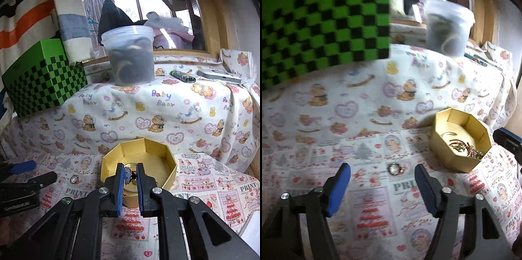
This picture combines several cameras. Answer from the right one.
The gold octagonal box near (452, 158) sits 16.2cm from the camera.
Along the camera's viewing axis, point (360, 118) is 19.5cm out.
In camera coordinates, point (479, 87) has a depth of 19.5cm.
